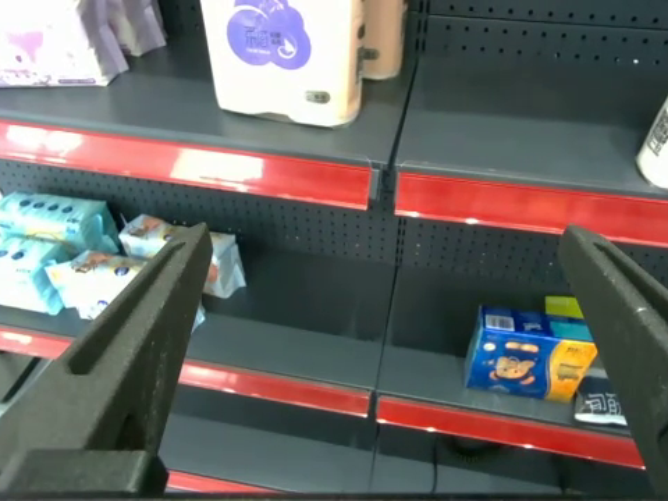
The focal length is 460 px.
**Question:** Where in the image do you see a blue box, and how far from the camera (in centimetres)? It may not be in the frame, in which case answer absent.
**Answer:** x=529, y=355, 60.5 centimetres

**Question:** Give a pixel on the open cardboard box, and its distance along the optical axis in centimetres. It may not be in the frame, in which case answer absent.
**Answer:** absent

